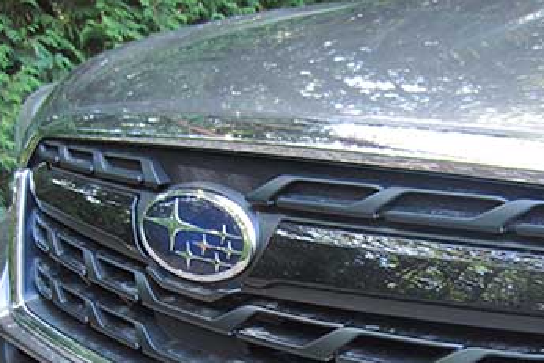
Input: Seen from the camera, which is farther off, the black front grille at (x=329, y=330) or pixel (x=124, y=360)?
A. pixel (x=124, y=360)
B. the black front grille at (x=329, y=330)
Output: A
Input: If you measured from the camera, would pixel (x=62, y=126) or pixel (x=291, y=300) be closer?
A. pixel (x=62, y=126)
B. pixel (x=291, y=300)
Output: B
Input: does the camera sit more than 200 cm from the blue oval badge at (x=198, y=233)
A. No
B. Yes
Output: A
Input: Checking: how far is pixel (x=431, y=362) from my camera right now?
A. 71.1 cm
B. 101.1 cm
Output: B
